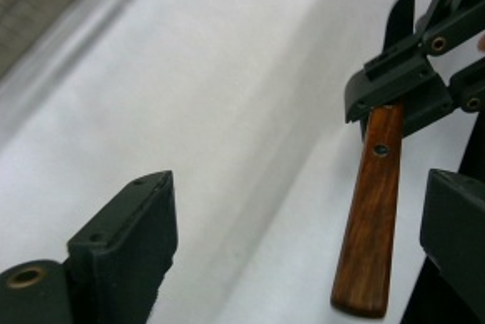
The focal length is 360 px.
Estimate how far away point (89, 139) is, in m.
0.191
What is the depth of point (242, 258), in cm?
18.2
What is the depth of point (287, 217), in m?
0.191
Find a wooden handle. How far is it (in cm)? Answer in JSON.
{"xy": [360, 286], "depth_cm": 11.0}
